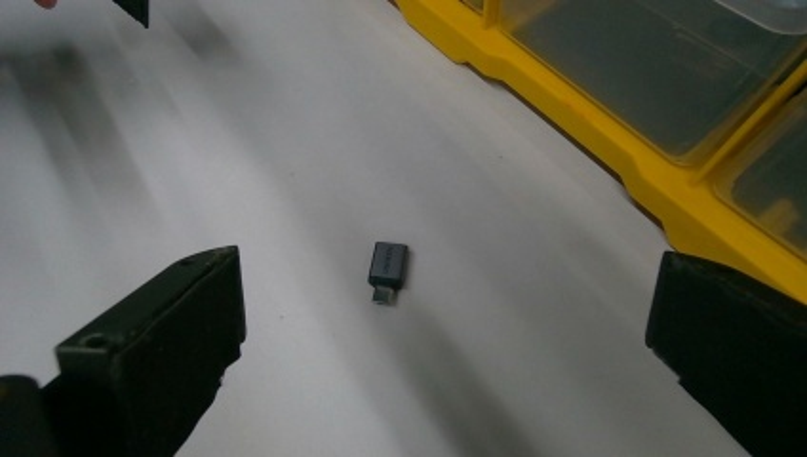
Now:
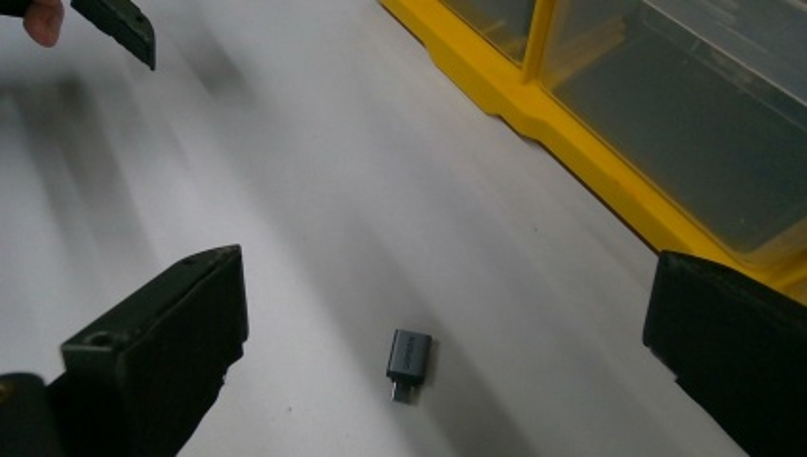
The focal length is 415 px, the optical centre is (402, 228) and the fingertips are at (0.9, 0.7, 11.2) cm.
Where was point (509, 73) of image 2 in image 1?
[472, 20]
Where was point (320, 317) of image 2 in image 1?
[307, 239]
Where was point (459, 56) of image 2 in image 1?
[427, 8]
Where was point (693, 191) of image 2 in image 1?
[630, 103]
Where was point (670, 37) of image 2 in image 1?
out of view
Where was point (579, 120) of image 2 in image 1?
[535, 56]
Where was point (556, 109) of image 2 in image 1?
[515, 48]
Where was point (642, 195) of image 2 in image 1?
[588, 113]
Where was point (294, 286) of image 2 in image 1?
[282, 216]
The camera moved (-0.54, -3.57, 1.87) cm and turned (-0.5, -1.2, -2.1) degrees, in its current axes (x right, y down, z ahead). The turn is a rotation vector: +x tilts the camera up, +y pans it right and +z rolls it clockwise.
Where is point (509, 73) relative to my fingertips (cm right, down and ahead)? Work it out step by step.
Same point in image 1: (472, 20)
Lens distortion: small
Without the rotation = (472, 20) rotated by (0.5, 1.2, 2.1) degrees = (489, 18)
Shift in y = 18 − 73 = -55 px
Pixels from centre = 18 − 228 = -210 px
Depth = (focal length × move down − pixels from centre × move ahead) / shift = (415 × (-3.57) − (-210) × 1.87) / (-55) = (-1481.55 − (-392.7)) / (-55) = -1088.85 / (-55) = 19.8 cm
Right of the camera = (x − centre x) × depth / focal length = (509 − 402) × 19.8 / 415 = 5.1 cm
Down from the camera = (y − centre y) × depth / focal length = (73 − 228) × 19.8 / 415 = -7.4 cm
Offset = (right, down, depth) − fingertips = (5.1, -7.4, 19.8) − (0.9, 0.7, 11.2) = (4.2, -8.1, 8.6) cm
Would closing now pinch that exact spot? no
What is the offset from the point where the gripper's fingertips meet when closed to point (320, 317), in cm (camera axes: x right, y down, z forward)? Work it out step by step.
Same point in image 1: (307, 239)
Lens distortion: small
Without the rotation = (307, 239) rotated by (0.5, 1.2, 2.1) degrees = (316, 232)
Shift in y = 232 − 317 = -85 px
Pixels from centre = 232 − 228 = 4 px
Depth = (focal length × move down − pixels from centre × move ahead) / shift = (415 × (-3.57) − 4 × 1.87) / (-85) = (-1481.55 − 7.48) / (-85) = -1489.03 / (-85) = 17.5 cm
Right of the camera = (x − centre x) × depth / focal length = (320 − 402) × 17.5 / 415 = -3.5 cm
Down from the camera = (y − centre y) × depth / focal length = (317 − 228) × 17.5 / 415 = 3.8 cm
Offset = (right, down, depth) − fingertips = (-3.5, 3.8, 17.5) − (0.9, 0.7, 11.2) = (-4.4, 3.1, 6.3) cm
Would closing now pinch that exact spot? no
